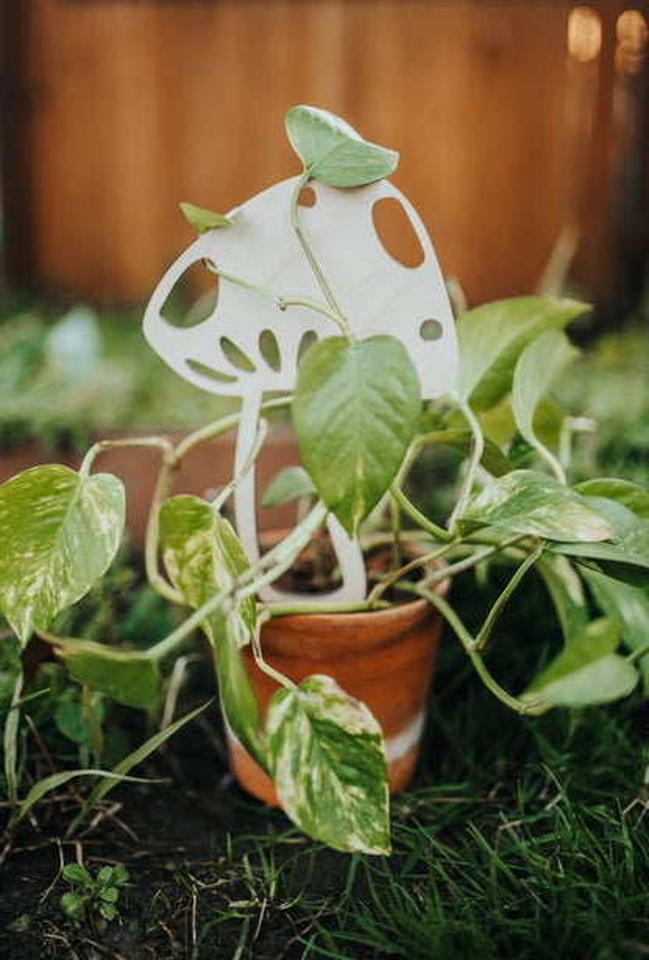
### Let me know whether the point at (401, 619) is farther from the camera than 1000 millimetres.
No

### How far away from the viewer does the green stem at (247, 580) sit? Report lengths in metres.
Looks like 0.582 metres.

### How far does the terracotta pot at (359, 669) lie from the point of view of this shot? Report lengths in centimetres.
Somewhere near 68.0 centimetres.

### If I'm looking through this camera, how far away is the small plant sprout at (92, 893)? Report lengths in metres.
Roughly 0.640 metres from the viewpoint.

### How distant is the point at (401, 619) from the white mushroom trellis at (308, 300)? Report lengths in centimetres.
It comes to 17.1 centimetres.

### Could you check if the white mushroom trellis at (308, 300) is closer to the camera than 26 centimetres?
No

